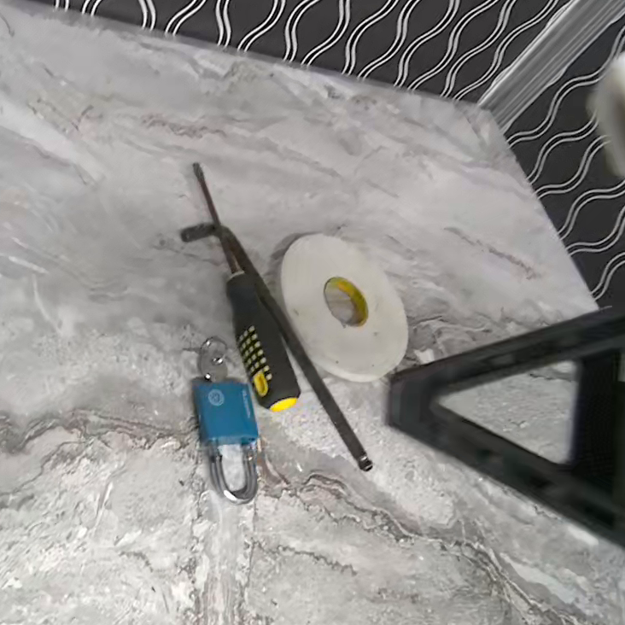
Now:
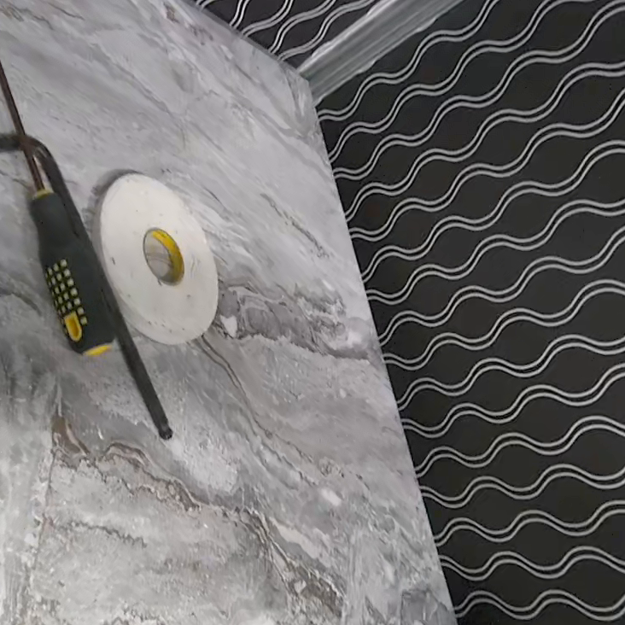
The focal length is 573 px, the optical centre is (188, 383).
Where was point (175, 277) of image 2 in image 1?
[360, 319]
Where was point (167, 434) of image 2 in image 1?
[367, 465]
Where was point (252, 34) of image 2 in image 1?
[420, 86]
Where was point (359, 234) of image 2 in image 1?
[581, 248]
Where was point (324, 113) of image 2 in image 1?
[516, 137]
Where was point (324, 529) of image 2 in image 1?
[578, 571]
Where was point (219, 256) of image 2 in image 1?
[406, 294]
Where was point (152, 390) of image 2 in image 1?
[347, 425]
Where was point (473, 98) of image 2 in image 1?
out of view
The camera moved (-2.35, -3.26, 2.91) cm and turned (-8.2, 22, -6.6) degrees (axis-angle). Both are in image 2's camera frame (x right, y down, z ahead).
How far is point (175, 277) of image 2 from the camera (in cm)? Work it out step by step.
Match in image 1: (360, 319)
Lens distortion: small, but non-square pixels can throw off triangulation
Depth by eye: about 43.3 cm
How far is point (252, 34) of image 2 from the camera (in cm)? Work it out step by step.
Match in image 1: (420, 86)
Lens distortion: small, but non-square pixels can throw off triangulation
Depth by eye: about 67.7 cm
